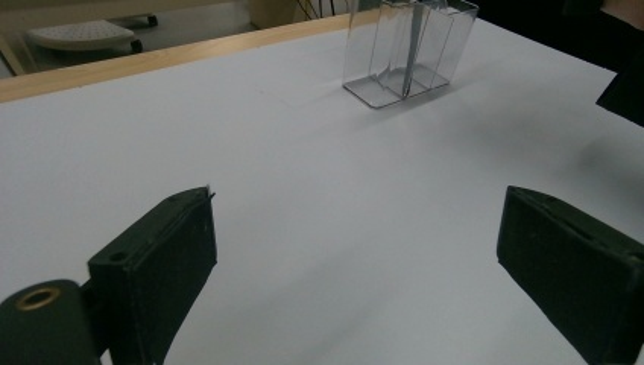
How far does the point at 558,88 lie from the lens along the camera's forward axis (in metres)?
0.41

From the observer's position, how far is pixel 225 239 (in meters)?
0.22

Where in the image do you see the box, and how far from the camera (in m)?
[406,50], 0.307 m

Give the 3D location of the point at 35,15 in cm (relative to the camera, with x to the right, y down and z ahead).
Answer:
(-93.7, -54.3, 107.1)

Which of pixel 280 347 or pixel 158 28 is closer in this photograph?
pixel 280 347

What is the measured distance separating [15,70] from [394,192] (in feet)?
4.63

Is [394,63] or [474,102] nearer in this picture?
[394,63]

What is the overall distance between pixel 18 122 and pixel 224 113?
172mm

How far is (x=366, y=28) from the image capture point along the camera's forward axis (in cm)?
30.3

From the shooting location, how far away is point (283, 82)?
36.4 centimetres

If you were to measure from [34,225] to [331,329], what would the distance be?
0.20 metres

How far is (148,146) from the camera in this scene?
274 millimetres

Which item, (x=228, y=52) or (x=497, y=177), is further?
(x=228, y=52)

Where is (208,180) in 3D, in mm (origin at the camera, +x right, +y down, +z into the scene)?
(-87, -2, 253)

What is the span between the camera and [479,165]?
0.29 metres

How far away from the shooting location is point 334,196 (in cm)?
25.0

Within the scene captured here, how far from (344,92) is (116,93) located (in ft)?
0.76

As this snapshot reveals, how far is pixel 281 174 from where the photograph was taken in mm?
264
